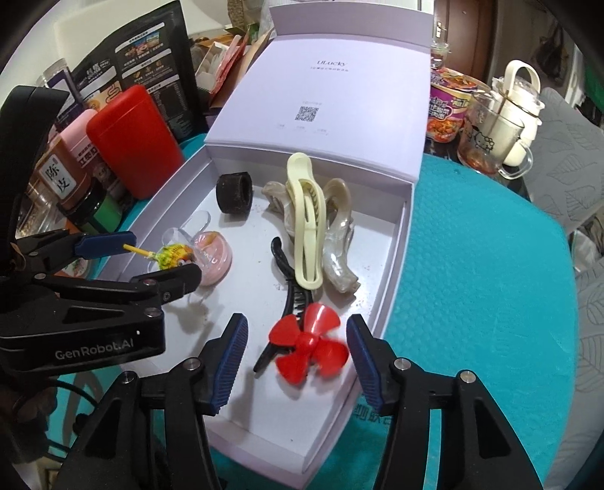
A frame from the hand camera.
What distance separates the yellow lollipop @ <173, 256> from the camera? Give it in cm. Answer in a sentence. The distance from the camera to the yellow lollipop @ <173, 256> is 13.5 cm.
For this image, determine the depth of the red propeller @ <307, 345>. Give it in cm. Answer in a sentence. Seen from the camera, the red propeller @ <307, 345> lies at a depth of 13.7 cm.
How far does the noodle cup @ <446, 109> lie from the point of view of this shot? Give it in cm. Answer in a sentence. From where the picture was taken, the noodle cup @ <446, 109> is about 23.3 cm away.
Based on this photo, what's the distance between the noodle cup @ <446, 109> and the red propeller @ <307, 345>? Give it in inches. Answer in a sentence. The vector from the noodle cup @ <446, 109> to the red propeller @ <307, 345> has a length of 13.9 in.
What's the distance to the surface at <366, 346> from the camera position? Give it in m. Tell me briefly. The surface at <366, 346> is at a depth of 0.090 m.
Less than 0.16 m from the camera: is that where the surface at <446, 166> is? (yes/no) no
